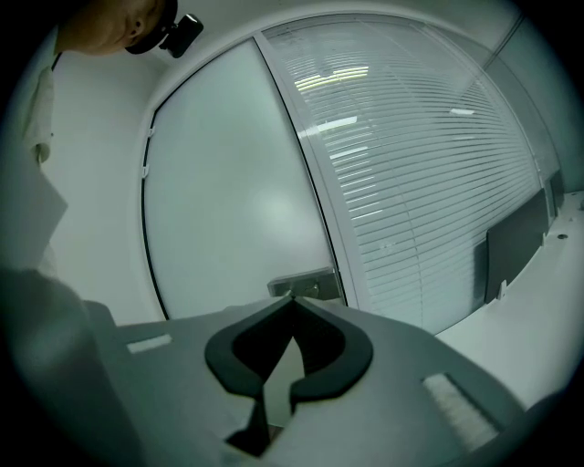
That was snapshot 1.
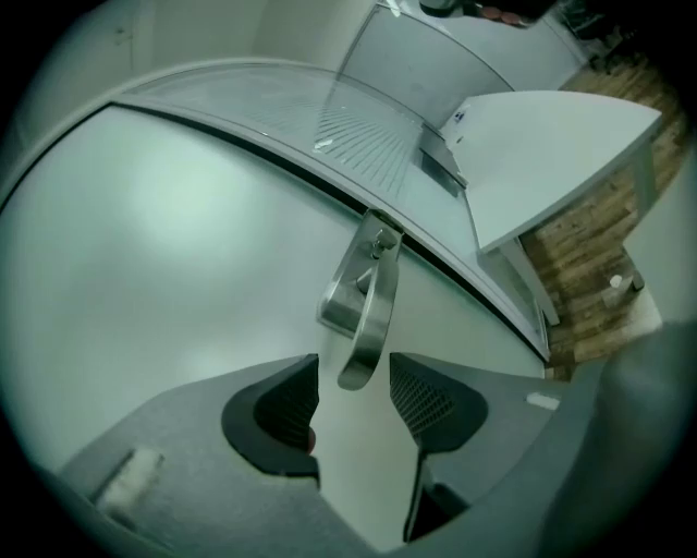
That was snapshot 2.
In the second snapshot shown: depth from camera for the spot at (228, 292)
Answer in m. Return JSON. {"value_m": 0.133}
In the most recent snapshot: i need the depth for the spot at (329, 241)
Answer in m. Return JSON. {"value_m": 0.209}
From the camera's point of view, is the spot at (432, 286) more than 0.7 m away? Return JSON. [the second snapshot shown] {"value": false}
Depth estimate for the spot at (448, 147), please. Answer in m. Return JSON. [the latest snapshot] {"value_m": 0.739}
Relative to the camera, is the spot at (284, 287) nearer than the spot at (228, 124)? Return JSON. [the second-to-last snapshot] {"value": true}
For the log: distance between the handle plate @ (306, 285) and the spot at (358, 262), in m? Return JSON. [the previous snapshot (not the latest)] {"value_m": 0.133}
